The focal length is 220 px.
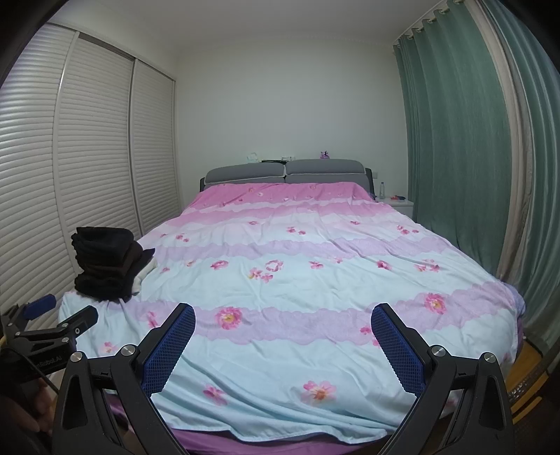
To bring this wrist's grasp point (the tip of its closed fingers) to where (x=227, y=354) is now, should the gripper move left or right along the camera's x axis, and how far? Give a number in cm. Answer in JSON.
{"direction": "left", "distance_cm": 12.7}

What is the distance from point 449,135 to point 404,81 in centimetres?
109.0

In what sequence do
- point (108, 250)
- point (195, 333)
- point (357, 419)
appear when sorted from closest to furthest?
point (357, 419), point (195, 333), point (108, 250)

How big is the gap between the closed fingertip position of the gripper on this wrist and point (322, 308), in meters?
0.476

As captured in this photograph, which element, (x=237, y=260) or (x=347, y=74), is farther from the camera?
(x=347, y=74)

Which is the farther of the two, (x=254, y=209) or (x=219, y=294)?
(x=254, y=209)

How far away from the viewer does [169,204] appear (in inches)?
92.16

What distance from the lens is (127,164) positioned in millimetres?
1525

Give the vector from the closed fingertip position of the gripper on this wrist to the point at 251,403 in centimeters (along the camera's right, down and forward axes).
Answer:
(-5.5, 23.6, 15.3)

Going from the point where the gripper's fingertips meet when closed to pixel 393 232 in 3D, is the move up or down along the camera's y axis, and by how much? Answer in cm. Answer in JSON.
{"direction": "up", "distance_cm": 7.3}

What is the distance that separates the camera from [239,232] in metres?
1.039

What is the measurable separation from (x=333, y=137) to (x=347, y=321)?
92.55 inches

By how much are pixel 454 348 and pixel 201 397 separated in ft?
1.848

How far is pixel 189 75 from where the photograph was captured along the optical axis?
2.045 metres

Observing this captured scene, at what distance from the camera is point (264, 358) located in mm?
415

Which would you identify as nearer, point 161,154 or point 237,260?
point 237,260

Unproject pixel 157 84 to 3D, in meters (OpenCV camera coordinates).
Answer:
(-1.461, -1.819, 1.686)

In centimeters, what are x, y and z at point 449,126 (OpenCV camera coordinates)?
(153.2, -105.0, 133.4)

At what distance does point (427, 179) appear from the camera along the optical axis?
72.33 inches

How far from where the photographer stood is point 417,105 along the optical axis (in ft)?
5.533

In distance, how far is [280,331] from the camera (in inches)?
19.49

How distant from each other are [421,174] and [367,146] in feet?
2.487

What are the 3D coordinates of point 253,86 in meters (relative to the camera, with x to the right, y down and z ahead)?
(-0.368, -1.896, 2.153)

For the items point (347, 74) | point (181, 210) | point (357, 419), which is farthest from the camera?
point (181, 210)

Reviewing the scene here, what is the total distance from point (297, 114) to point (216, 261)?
2213mm

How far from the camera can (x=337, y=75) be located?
2.023 meters

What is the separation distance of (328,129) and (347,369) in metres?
2.534
